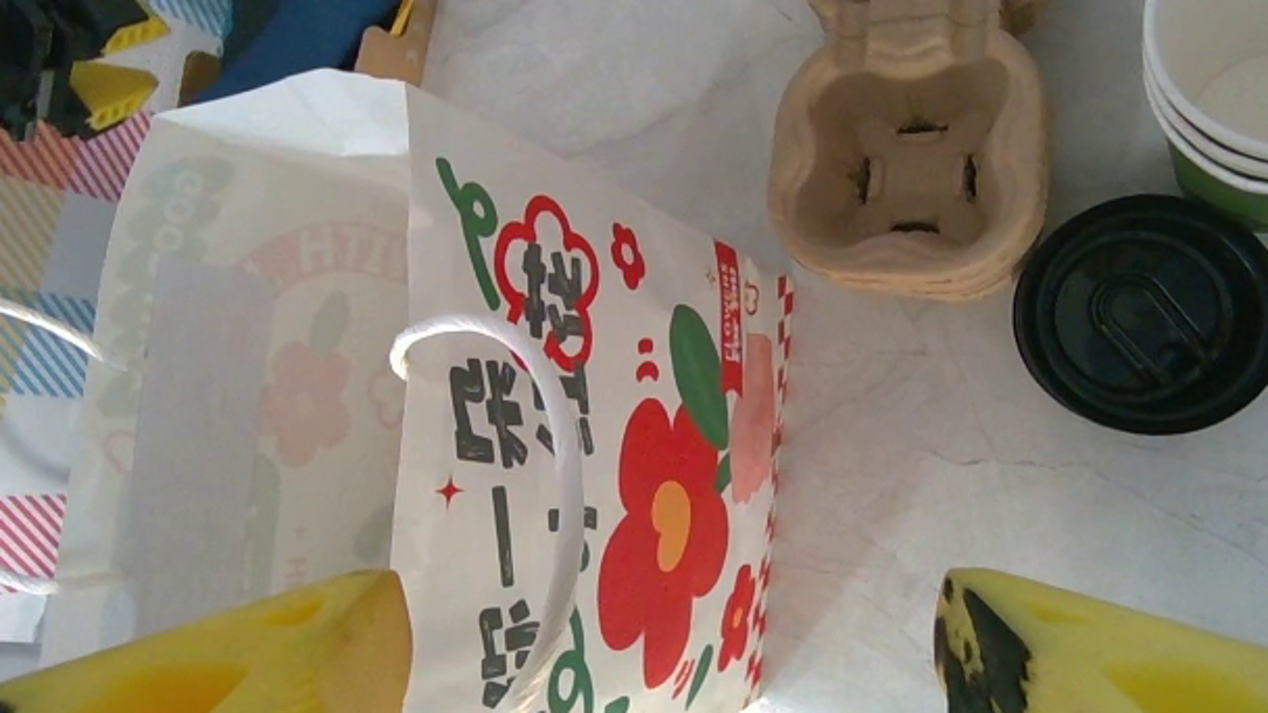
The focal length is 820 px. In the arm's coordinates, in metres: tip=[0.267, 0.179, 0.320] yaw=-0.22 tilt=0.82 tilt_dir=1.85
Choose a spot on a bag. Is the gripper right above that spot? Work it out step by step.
Bag: at (591, 624)
Going straight down, the gripper lands at: (997, 526)
Error right in the image ≈ -0.095 m
Error up in the image ≈ -0.022 m
Image right, in the arm's axes = (cos(yaw), sin(yaw)) = (cos(-0.22), sin(-0.22)) = (0.976, -0.218)
Image up, in the arm's axes = (-sin(yaw), cos(yaw)) = (0.218, 0.976)
Move = error right × image right + error up × image up = -0.095 × (0.976, -0.218) + (-0.022) × (0.218, 0.976) = (-0.098, -0.001) m
Target = tip + move = (0.267, 0.179) + (-0.098, -0.001) = (0.169, 0.178) m
Length of the move = √((-0.098)² + (-0.001)²) = 0.098 m
Lined up (within 0.02 m)? 0.098 ≥ 0.02, so no
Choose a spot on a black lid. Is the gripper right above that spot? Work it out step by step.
Black lid: at (1152, 305)
Going straight down, the gripper lands at: (997, 526)
Error right in the image ≈ 0.069 m
Error up in the image ≈ 0.085 m
Image right, in the arm's axes = (cos(yaw), sin(yaw)) = (cos(-0.22), sin(-0.22)) = (0.976, -0.218)
Image up, in the arm's axes = (-sin(yaw), cos(yaw)) = (0.218, 0.976)
Move = error right × image right + error up × image up = 0.069 × (0.976, -0.218) + 0.085 × (0.218, 0.976) = (0.086, 0.068) m
Target = tip + move = (0.267, 0.179) + (0.086, 0.068) = (0.353, 0.247) m
Length of the move = √(0.086² + 0.068²) = 0.110 m
Lined up (within 0.02 m)? 0.110 ≥ 0.02, so no
